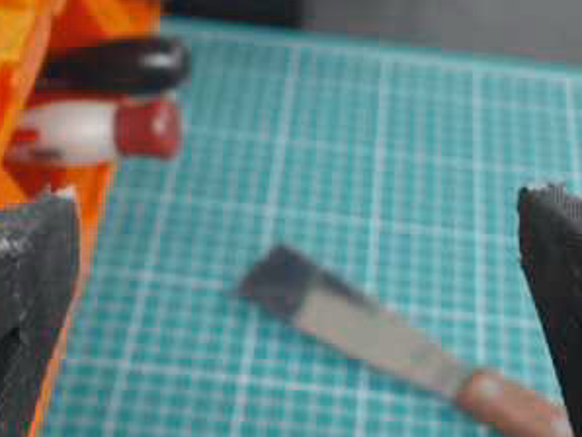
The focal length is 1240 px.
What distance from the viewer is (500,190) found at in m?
0.60

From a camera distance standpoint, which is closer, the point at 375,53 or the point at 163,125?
the point at 163,125

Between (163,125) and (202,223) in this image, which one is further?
(202,223)

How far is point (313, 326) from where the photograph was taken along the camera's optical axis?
524 millimetres

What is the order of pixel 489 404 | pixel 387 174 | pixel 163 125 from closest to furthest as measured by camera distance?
pixel 163 125 → pixel 489 404 → pixel 387 174

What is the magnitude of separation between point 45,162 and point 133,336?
5.66 inches

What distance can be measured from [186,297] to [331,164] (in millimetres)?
109

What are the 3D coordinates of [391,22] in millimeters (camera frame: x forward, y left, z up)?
(731, -60, 116)

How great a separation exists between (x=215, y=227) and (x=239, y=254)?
0.02 meters

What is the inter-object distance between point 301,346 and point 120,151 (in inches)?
6.61

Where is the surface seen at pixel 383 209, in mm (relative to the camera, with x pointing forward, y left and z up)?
(579, -43, 4)

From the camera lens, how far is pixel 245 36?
664mm

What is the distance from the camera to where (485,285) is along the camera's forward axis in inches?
21.71

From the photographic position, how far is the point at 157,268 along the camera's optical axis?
1.780 ft

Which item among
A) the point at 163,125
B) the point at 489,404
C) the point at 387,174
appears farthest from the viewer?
the point at 387,174

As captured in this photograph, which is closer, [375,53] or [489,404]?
[489,404]

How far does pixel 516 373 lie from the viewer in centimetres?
51.8

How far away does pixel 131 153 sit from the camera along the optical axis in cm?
37.9

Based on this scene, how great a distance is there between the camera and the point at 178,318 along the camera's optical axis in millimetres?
524

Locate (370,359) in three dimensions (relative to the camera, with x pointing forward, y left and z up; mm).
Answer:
(515, -33, -58)

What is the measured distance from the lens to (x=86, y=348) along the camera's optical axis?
0.51 m

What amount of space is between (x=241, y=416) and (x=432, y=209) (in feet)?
0.49

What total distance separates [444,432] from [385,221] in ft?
0.38
